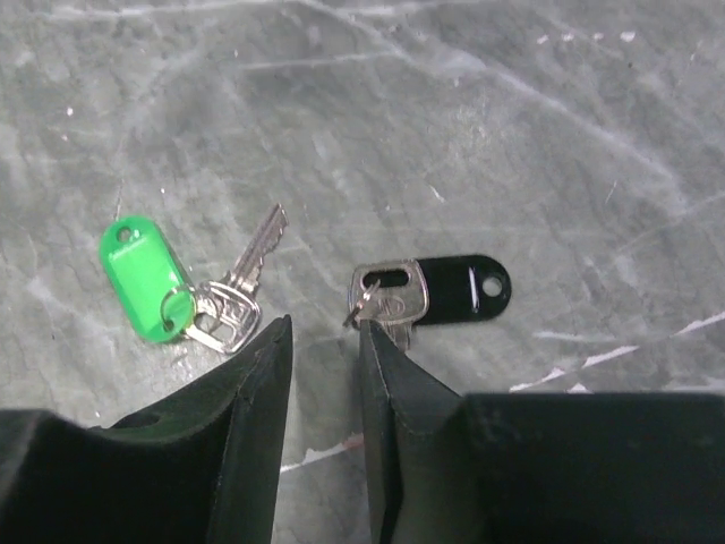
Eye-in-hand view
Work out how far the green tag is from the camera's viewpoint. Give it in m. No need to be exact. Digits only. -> 0.17
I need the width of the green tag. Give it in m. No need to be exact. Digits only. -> 0.02
